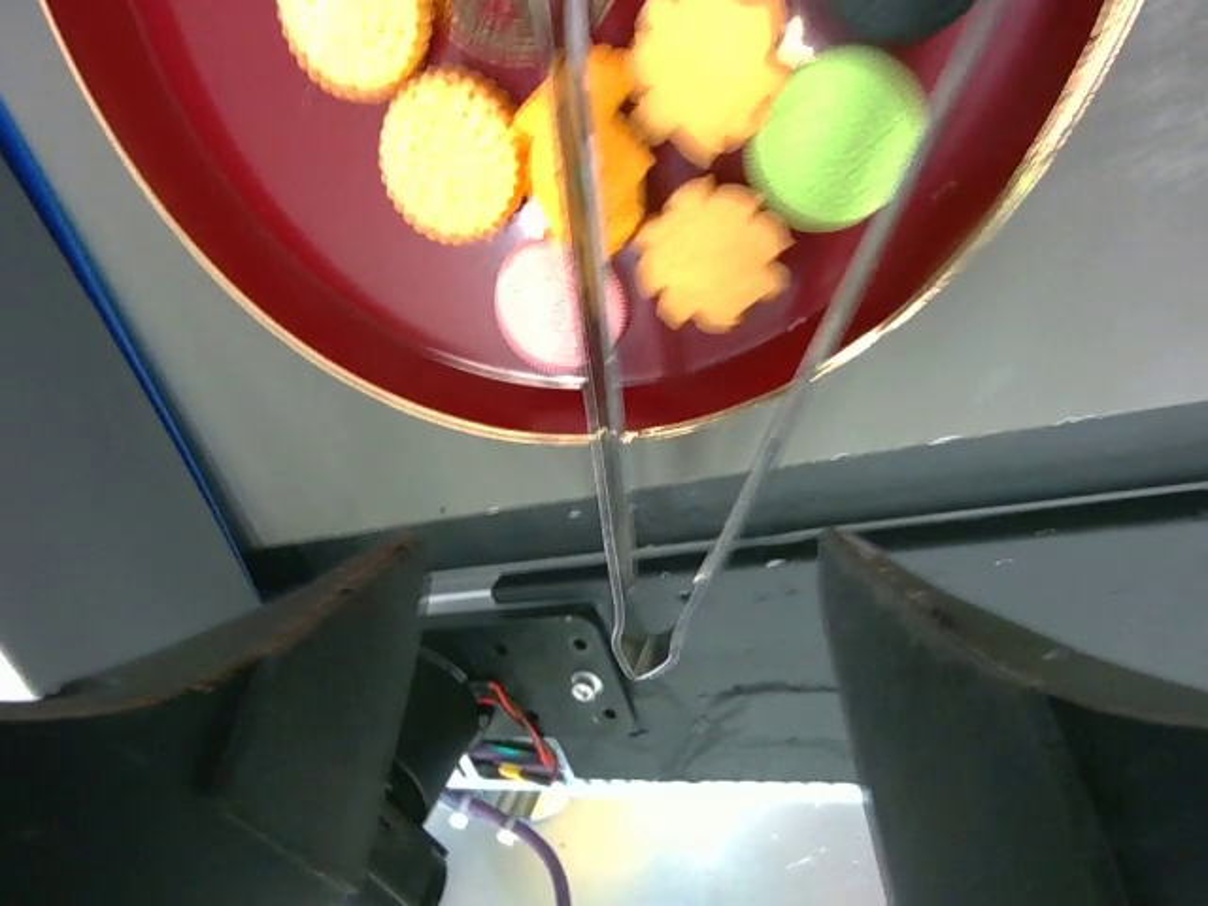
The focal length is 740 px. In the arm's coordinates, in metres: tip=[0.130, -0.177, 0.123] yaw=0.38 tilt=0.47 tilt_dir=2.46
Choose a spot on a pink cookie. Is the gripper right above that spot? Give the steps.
Pink cookie: pixel (535, 284)
Spot straight below the gripper: (699, 373)
Error right in the picture ≈ -0.056 m
Error up in the picture ≈ 0.025 m
Picture right, in the arm's axes = (cos(yaw), sin(yaw)) = (cos(0.38), sin(0.38)) = (0.929, 0.371)
Picture up, in the arm's axes = (-sin(yaw), cos(yaw)) = (-0.371, 0.929)
Move = error right · picture right + error up · picture up = -0.056 · (0.929, 0.371) + 0.025 · (-0.371, 0.929) = (-0.061, 0.002) m
New position = tip + move = (0.130, -0.177) + (-0.061, 0.002) = (0.069, -0.175) m
Distance to move = √((-0.061)² + 0.002²) = 0.061 m
Lined up (within 0.02 m)? 0.061 ≥ 0.02, so no
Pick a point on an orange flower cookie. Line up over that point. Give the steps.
Orange flower cookie: pixel (710, 250)
Spot straight below the gripper: (699, 373)
Error right in the picture ≈ 0.003 m
Error up in the picture ≈ 0.041 m
Picture right, in the arm's axes = (cos(yaw), sin(yaw)) = (cos(0.38), sin(0.38)) = (0.929, 0.371)
Picture up, in the arm's axes = (-sin(yaw), cos(yaw)) = (-0.371, 0.929)
Move = error right · picture right + error up · picture up = 0.003 · (0.929, 0.371) + 0.041 · (-0.371, 0.929) = (-0.012, 0.039) m
New position = tip + move = (0.130, -0.177) + (-0.012, 0.039) = (0.118, -0.138) m
Distance to move = √((-0.012)² + 0.039²) = 0.041 m
Lined up already (within 0.02 m)? 0.041 ≥ 0.02, so no
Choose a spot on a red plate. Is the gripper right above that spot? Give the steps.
Red plate: pixel (253, 161)
Spot straight below the gripper: (699, 373)
Error right in the picture ≈ -0.161 m
Error up in the picture ≈ 0.062 m
Picture right, in the arm's axes = (cos(yaw), sin(yaw)) = (cos(0.38), sin(0.38)) = (0.929, 0.371)
Picture up, in the arm's axes = (-sin(yaw), cos(yaw)) = (-0.371, 0.929)
Move = error right · picture right + error up · picture up = -0.161 · (0.929, 0.371) + 0.062 · (-0.371, 0.929) = (-0.173, -0.002) m
New position = tip + move = (0.130, -0.177) + (-0.173, -0.002) = (-0.043, -0.179) m
Distance to move = √((-0.173)² + (-0.002)²) = 0.173 m
Lined up (within 0.02 m)? 0.173 ≥ 0.02, so no
